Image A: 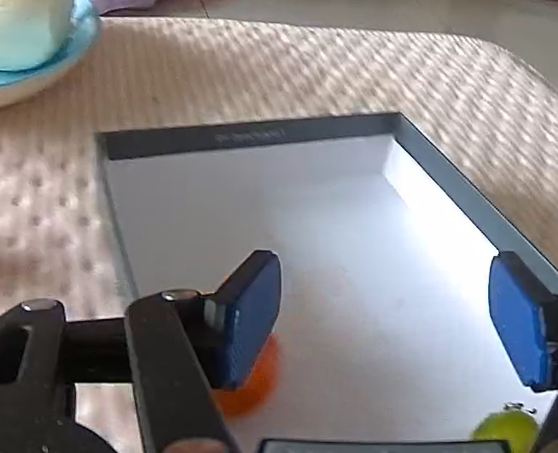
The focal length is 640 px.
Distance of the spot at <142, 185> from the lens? That's 30.8 centimeters.
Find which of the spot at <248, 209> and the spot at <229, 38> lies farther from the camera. The spot at <229, 38> sits farther back.
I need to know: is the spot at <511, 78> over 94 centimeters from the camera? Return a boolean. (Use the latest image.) false
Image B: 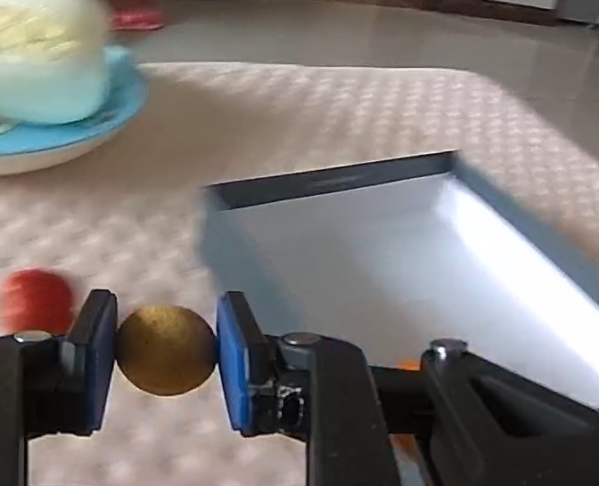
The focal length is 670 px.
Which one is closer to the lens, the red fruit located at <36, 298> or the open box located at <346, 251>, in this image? The red fruit, it seems.
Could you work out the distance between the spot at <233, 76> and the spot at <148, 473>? Approximately 37.6 centimeters.
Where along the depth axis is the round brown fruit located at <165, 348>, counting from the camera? Estimated at 12.8 centimeters.
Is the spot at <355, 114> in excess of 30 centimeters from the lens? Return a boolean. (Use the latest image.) true
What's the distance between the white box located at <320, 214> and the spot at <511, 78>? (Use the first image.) Just about 30.4 centimeters.
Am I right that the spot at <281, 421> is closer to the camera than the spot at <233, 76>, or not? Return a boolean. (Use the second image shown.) true
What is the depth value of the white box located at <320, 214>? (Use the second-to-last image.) The depth is 33.6 centimeters.
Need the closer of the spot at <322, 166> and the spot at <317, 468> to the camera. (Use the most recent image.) Looks like the spot at <317, 468>.
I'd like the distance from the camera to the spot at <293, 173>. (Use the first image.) 34.5 centimeters or so.
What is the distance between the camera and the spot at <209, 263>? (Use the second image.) Around 32.5 centimeters.
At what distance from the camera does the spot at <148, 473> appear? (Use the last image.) Estimated at 23.3 centimeters.
